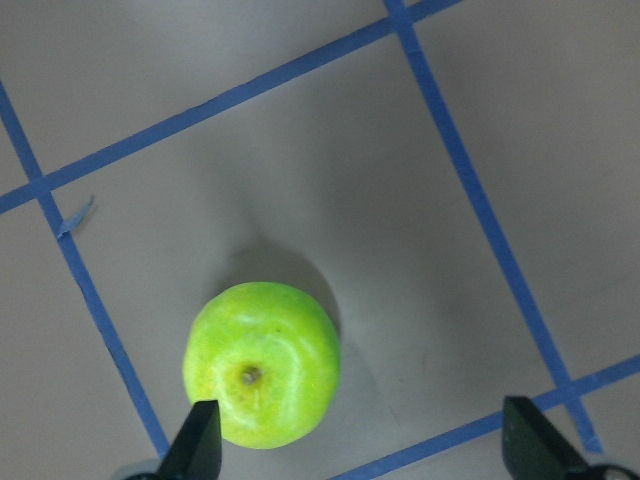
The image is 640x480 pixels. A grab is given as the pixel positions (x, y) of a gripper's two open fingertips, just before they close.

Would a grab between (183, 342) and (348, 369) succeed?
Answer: Yes

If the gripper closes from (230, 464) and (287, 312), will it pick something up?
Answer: No

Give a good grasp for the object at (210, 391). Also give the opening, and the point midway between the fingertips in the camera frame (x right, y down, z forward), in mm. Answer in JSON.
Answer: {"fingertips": [[190, 316], [339, 394]], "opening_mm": 90, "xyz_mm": [-31, 61, 249]}

